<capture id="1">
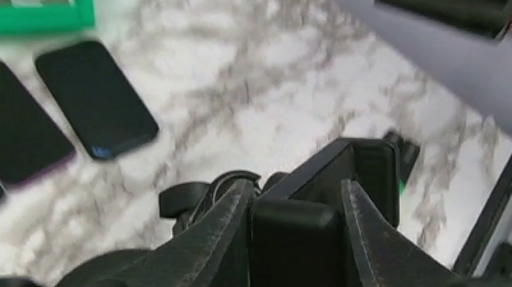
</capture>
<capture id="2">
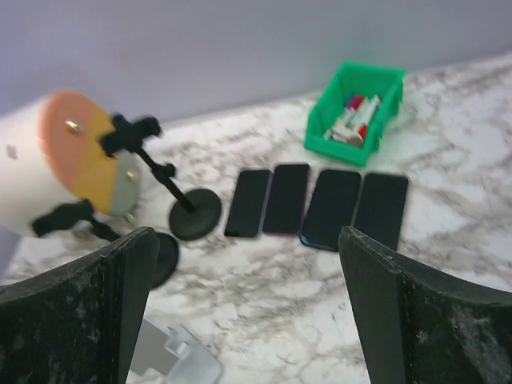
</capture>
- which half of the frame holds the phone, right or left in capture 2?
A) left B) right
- B)
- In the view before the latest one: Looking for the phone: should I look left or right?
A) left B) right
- A)
